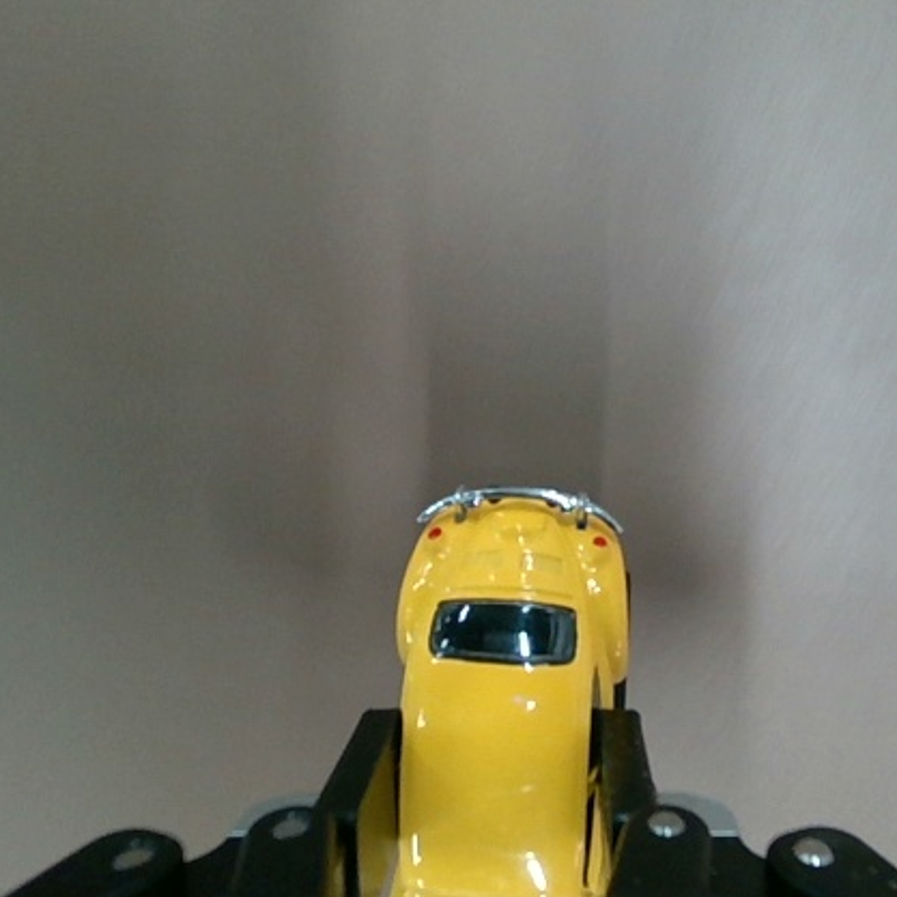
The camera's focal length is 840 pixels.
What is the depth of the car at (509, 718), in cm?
15.1
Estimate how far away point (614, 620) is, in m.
0.160
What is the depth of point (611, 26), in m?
0.201
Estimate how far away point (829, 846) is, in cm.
10.7
